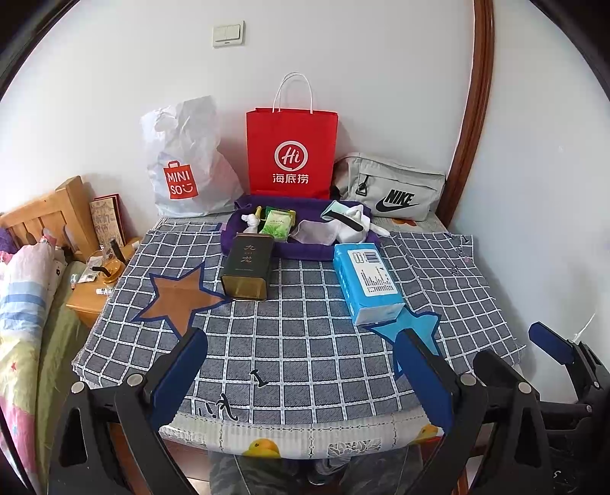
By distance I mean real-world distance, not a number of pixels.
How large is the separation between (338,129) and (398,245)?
0.39 meters

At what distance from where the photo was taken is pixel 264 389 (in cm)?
30.2

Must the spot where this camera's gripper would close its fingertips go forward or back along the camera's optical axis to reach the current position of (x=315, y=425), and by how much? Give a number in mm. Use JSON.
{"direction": "forward", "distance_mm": 138}

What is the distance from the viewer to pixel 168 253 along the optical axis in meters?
0.49

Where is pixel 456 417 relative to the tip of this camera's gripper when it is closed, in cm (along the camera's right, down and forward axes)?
(5.1, 1.5, -7.8)

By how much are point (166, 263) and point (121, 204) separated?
1.731 ft

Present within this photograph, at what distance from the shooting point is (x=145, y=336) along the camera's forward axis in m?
0.33

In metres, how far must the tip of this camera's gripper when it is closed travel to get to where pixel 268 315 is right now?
0.28

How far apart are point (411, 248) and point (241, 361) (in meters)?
0.50

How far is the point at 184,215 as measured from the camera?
1.915ft

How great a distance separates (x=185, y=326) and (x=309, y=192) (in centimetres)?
46.8

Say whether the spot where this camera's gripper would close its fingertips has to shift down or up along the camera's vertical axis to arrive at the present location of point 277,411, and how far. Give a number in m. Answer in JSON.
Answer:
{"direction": "down", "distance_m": 0.168}

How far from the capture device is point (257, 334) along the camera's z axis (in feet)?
1.20

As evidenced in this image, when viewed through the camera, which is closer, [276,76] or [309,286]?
[309,286]

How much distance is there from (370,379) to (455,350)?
0.19 metres

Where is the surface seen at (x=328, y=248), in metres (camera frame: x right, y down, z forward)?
(0.057, -0.034, 0.485)

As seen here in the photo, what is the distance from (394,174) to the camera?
0.60m

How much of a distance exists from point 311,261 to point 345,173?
31.0 cm

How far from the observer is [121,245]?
0.75 metres

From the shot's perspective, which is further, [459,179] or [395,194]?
[459,179]

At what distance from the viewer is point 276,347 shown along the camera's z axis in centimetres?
35.4

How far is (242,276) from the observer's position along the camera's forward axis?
379 mm

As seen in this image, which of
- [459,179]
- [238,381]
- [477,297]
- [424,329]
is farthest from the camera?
[459,179]

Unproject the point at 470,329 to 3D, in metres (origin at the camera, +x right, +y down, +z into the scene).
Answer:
(0.357, 0.136, 0.387)

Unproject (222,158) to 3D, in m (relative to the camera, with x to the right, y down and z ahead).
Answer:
(-0.199, -0.270, 0.527)

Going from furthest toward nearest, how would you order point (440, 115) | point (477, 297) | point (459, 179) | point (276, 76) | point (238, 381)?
1. point (459, 179)
2. point (440, 115)
3. point (276, 76)
4. point (477, 297)
5. point (238, 381)

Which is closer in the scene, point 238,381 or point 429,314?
point 238,381
